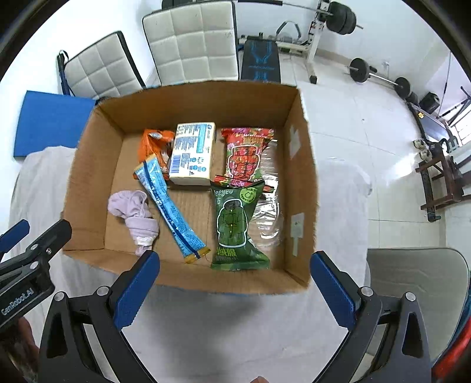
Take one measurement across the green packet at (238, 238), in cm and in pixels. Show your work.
Actual span ≈ 12.6 cm
Opposite edges: (235, 187), (241, 270)
Span in pixels = √((241 − 235)² + (270 − 187)²) = 83 px
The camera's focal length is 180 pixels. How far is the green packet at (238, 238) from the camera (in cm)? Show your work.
Depth = focal length × actual span ÷ span in pixels = 180 × 12.6 ÷ 83 = 27.3 cm
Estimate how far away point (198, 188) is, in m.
0.337
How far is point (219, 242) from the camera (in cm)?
26.5
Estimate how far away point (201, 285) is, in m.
0.197
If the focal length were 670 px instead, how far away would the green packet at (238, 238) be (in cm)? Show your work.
Depth = focal length × actual span ÷ span in pixels = 670 × 12.6 ÷ 83 = 101.7 cm
